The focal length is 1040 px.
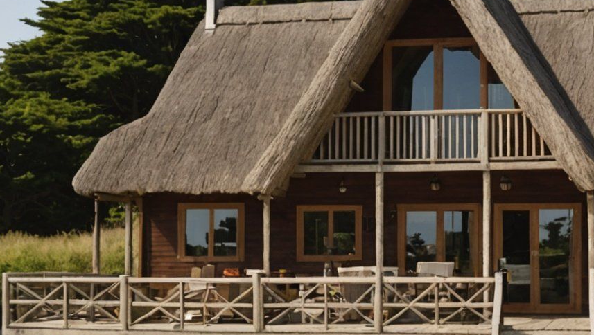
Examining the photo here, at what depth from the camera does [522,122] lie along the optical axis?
1491 centimetres

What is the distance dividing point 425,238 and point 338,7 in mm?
4912

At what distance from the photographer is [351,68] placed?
14.5 meters

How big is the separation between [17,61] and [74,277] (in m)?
25.8

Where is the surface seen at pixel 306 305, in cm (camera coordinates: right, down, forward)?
(12, 181, 1352)

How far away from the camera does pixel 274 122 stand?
1638 centimetres

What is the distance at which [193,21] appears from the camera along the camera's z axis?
113 ft

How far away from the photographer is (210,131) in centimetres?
1639

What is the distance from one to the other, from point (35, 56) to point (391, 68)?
2447 centimetres

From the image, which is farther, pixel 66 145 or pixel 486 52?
pixel 66 145

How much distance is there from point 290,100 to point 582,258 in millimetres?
5203

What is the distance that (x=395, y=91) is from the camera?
1620 centimetres

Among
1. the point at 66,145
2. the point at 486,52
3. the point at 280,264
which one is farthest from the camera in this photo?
the point at 66,145

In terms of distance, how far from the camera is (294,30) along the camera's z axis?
1864 centimetres

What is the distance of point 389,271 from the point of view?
1456cm

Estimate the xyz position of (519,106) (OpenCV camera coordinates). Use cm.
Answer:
(306, -83, 1427)

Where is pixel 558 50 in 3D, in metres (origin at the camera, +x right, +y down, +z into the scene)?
(4.25, -1.91, 16.91)

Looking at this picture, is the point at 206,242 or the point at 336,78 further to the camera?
the point at 206,242

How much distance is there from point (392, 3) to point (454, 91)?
80.9 inches

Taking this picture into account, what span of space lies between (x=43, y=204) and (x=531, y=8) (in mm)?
22793

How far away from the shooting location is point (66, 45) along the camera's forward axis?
123 ft

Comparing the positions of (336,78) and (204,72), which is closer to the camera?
(336,78)

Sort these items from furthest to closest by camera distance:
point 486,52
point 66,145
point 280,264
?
point 66,145, point 280,264, point 486,52
